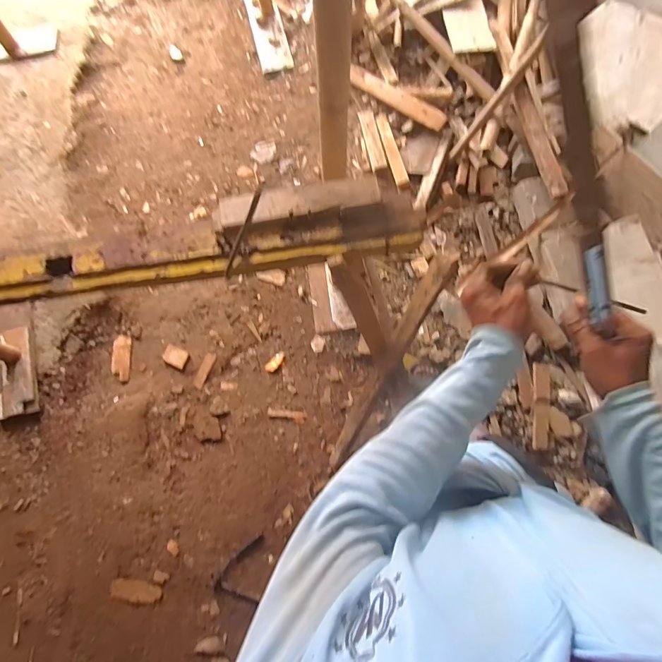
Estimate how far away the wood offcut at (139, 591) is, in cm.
131.3
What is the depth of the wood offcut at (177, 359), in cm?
153.2
